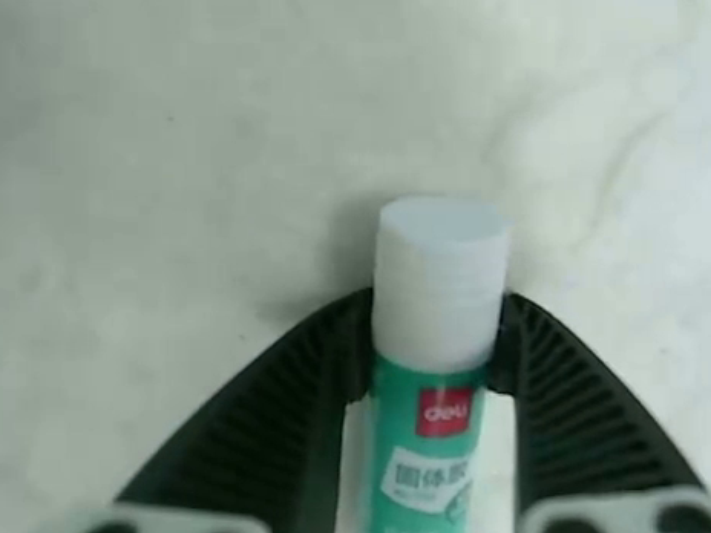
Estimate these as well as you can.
If each object's y is its pixel distance from the top edge of the image, which is farther from zero, the white cap near <440, 251> or the glue stick near <432, 446>? the glue stick
Sorting the white cap near <440, 251> and the glue stick near <432, 446> by pixel row counted from the top, largest first, which ends up first in the list: the white cap near <440, 251> or the glue stick near <432, 446>? the glue stick
